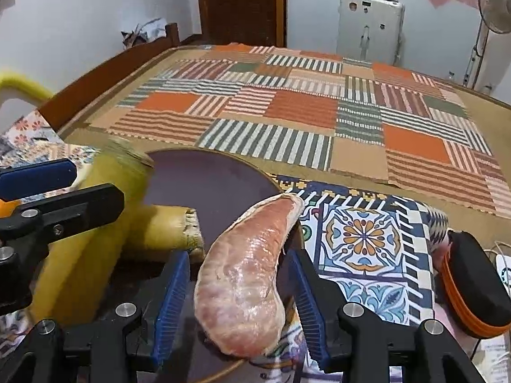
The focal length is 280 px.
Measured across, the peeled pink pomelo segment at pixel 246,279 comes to 3.9 cm.
